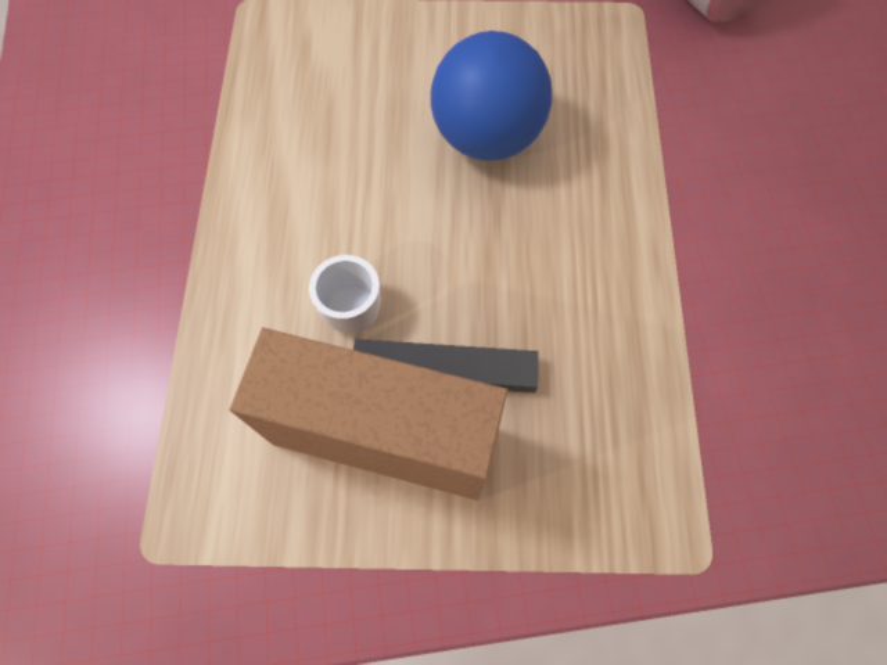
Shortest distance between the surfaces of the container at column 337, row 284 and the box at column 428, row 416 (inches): 1.0
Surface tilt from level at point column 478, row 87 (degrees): 36
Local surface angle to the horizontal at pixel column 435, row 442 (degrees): 0
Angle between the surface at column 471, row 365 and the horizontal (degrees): 0
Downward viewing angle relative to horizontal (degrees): 69
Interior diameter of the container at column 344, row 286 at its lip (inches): 1.1
